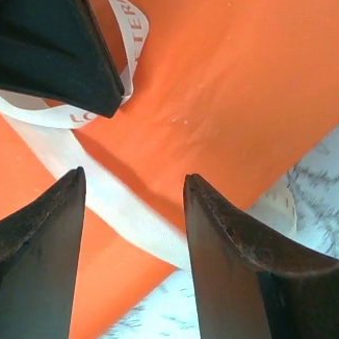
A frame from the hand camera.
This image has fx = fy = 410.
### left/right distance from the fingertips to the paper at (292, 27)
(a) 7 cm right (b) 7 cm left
a

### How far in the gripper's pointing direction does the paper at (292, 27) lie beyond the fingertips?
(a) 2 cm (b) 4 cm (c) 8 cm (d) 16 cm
c

